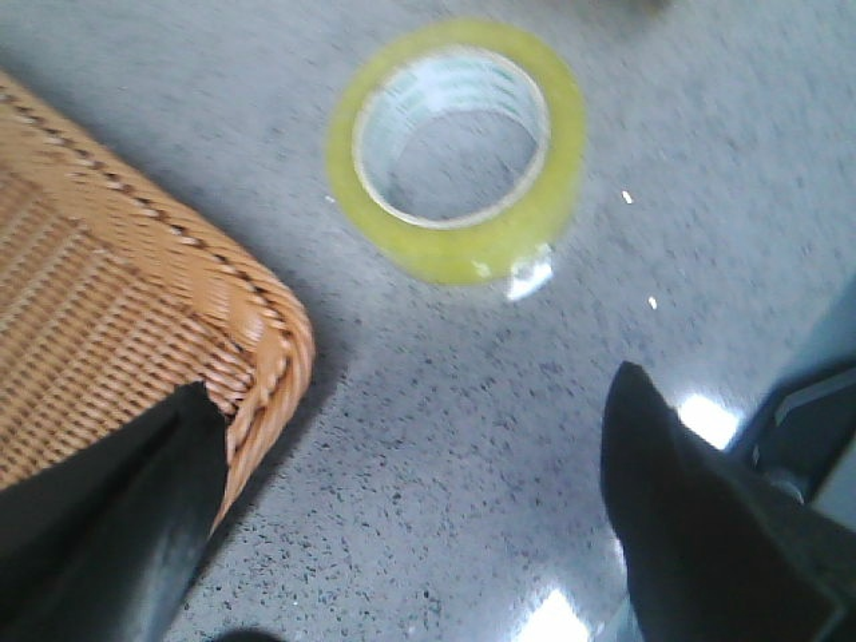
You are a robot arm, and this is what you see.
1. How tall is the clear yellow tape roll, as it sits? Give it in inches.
approximately 1.9 in
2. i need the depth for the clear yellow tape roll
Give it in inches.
approximately 11.5 in
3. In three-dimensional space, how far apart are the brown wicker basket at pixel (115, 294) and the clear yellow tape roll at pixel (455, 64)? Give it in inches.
approximately 7.8 in
